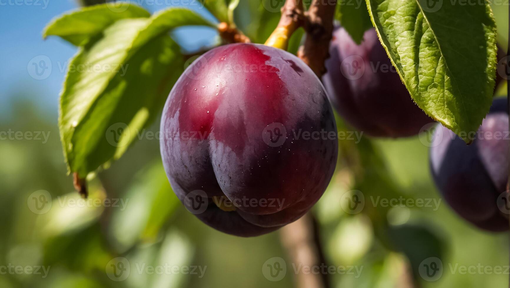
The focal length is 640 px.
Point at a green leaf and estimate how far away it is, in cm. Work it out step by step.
Position in the image: (119, 86)
Edge pixels: (68, 166), (172, 8)
Size in the image = sqrt((172 - 68)**2 + (166 - 8)**2) = 189 px
True size ~ 6.3 cm
Depth = focal length * true size / size in the image = 640 * 6.3 / 189 = 21.3 cm
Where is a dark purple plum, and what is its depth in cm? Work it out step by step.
Position in the image: (247, 138)
Edge pixels: (242, 43), (252, 234)
Size in the image = sqrt((252 - 242)**2 + (234 - 43)**2) = 191 px
True size ~ 5.0 cm
Depth = focal length * true size / size in the image = 640 * 5.0 / 191 = 16.8 cm
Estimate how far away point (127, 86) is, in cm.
21.4
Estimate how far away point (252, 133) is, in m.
0.160
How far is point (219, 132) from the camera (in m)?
0.163
